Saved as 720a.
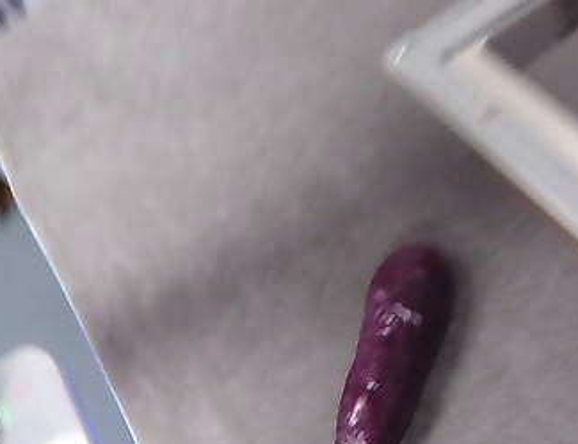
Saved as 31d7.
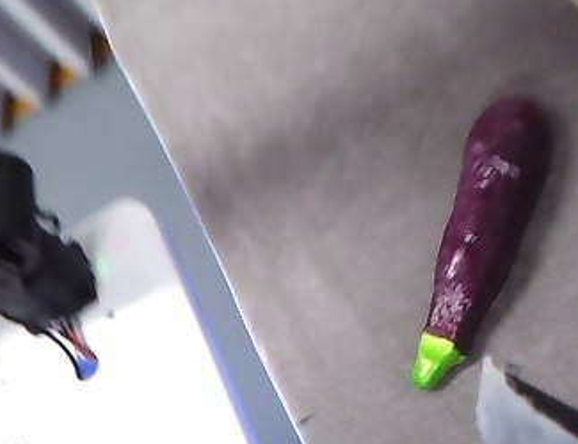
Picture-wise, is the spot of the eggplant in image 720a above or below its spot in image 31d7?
below
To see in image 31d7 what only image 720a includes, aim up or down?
up
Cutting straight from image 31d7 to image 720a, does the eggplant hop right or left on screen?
left
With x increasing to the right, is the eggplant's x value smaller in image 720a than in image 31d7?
yes
